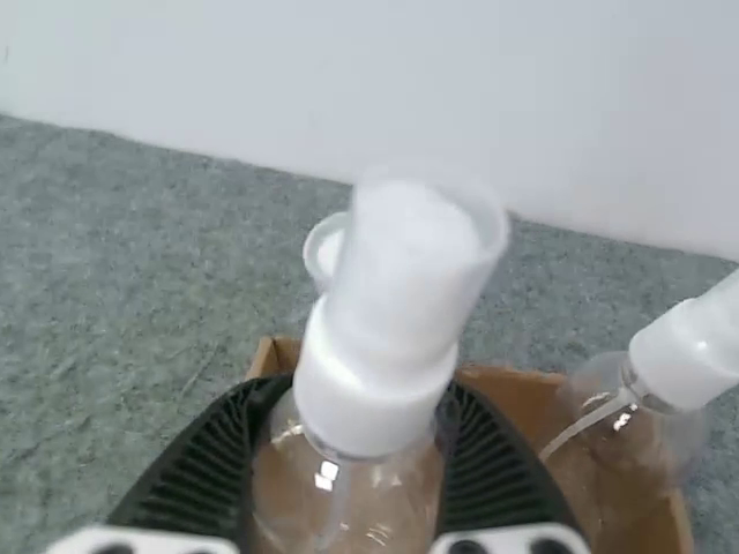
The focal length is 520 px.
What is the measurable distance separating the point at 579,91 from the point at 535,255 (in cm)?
9.9

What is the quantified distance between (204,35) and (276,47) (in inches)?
1.74

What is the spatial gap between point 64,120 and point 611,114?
0.370 metres

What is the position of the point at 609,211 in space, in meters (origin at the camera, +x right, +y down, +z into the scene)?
(0.146, -0.042, 0.335)

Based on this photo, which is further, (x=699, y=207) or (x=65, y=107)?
(x=65, y=107)

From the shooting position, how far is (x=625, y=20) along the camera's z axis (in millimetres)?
255

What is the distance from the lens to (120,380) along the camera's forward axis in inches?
9.85

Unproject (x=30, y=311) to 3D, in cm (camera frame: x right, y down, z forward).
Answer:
(-18.3, 1.7, 27.2)

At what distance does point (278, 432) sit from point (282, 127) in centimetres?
27.7

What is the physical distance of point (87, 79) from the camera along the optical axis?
34.9cm

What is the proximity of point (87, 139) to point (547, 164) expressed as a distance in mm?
317

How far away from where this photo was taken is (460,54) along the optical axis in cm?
28.3

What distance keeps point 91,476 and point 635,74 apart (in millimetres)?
321

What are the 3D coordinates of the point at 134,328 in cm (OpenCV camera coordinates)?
(-12.7, 2.6, 27.0)

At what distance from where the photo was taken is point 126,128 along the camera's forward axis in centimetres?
37.2

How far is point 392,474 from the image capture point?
0.319ft

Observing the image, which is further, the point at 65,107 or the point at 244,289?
the point at 65,107

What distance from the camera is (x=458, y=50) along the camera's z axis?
28.2 centimetres

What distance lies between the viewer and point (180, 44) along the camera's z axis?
1.036ft

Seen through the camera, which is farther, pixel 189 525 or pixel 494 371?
pixel 494 371

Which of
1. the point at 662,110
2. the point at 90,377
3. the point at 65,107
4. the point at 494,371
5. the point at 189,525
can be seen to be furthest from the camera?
the point at 65,107

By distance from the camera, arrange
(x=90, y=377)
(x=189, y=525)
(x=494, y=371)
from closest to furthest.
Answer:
(x=189, y=525) → (x=494, y=371) → (x=90, y=377)

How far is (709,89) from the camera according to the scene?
0.881 ft
